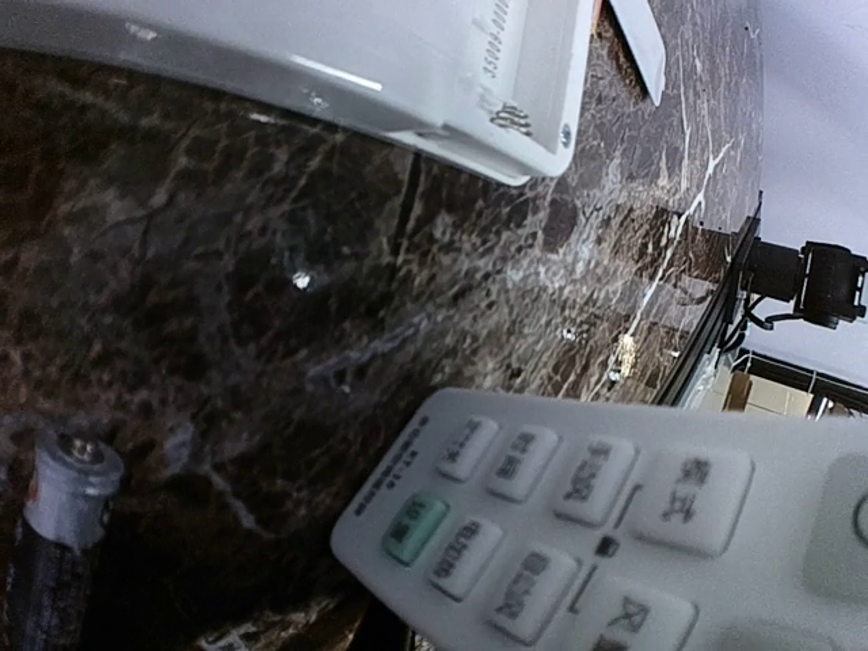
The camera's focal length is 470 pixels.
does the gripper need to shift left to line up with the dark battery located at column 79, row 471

yes

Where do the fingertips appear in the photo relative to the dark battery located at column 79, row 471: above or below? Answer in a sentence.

In the photo, the fingertips are below the dark battery located at column 79, row 471.

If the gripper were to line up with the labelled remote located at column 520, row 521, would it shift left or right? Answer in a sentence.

To center on the labelled remote located at column 520, row 521, the arm must translate right.

